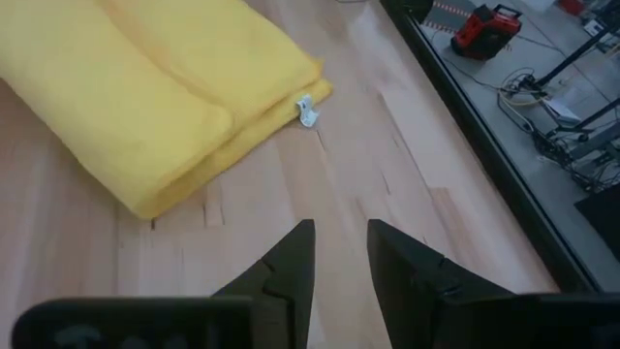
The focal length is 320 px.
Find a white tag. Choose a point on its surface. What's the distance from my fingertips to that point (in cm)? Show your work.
Where the fingertips would meet: at (342, 229), depth: about 10.9 cm
White tag: at (308, 115), depth: about 25.3 cm
Forward = object depth - fingertip depth = 25.3 - 10.9 = 14.4 cm
Right of the fingertips: about -1.3 cm
Down from the fingertips: about -6.7 cm
Straight-line distance = sqrt(forward^2 + right^2 + down^2) = sqrt(14.4^2 + (-1.3)^2 + (-6.7)^2) = 15.9 cm
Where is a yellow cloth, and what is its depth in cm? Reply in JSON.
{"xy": [205, 57], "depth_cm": 24.5}
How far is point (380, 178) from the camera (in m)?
0.253
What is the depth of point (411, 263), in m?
0.072
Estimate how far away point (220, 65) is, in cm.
24.6
